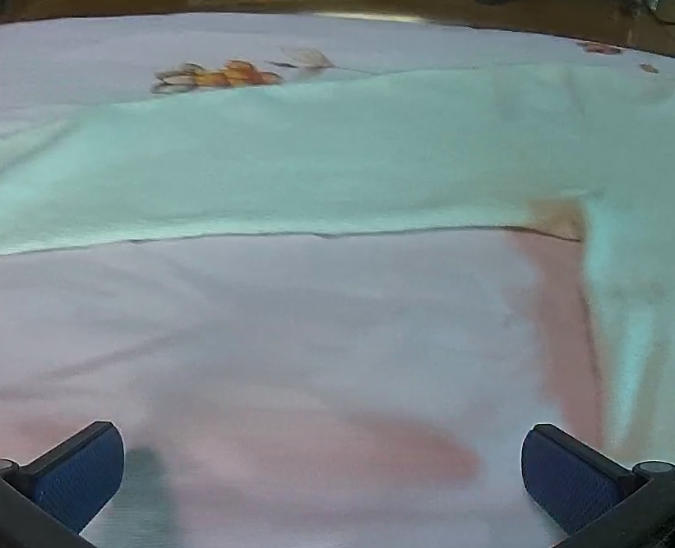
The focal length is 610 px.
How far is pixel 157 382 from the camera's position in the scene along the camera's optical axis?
0.19m

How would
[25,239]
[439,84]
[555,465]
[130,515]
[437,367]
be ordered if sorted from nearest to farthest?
[555,465] < [130,515] < [437,367] < [25,239] < [439,84]

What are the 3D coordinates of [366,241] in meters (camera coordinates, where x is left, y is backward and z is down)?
(-0.011, -0.237, -0.013)

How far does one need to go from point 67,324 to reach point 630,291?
0.21 m

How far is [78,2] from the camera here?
0.84 metres

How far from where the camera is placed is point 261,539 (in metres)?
0.15

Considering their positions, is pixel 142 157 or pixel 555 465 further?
pixel 142 157

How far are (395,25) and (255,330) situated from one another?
0.982 feet

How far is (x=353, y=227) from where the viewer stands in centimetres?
24.3

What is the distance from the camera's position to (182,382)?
0.616ft

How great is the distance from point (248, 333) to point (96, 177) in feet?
0.42

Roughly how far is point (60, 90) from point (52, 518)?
0.33 meters

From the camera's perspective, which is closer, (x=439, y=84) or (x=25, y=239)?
(x=25, y=239)

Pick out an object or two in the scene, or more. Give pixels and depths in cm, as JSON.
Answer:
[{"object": "pink floral bed sheet", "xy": [78, 338], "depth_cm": 20.0}, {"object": "white long-sleeved garment", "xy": [242, 174], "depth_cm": 27.1}]

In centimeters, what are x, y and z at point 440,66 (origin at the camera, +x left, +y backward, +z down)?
(-6.3, -35.9, -12.7)

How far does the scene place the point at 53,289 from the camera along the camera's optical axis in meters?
0.22

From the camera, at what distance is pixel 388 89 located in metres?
0.33

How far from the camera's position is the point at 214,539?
0.15m
